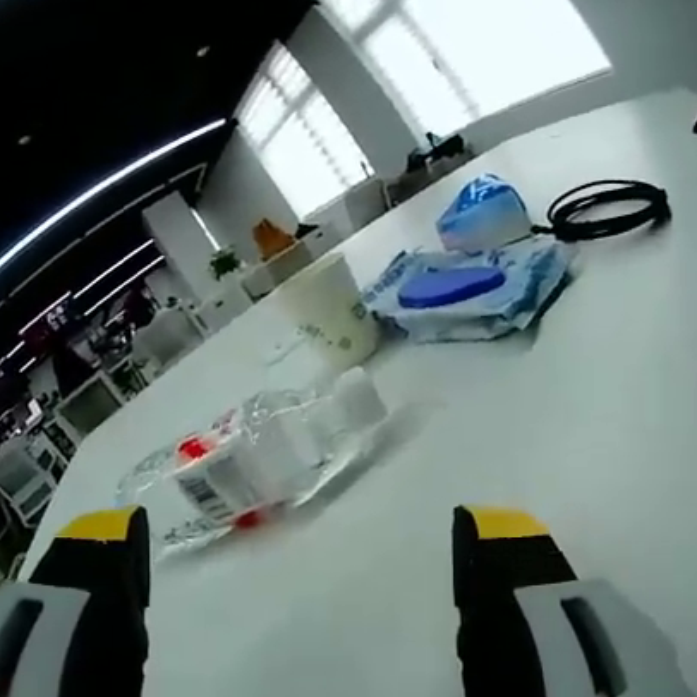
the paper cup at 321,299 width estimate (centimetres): 5.5
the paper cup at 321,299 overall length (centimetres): 8.8
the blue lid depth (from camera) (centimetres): 29.7
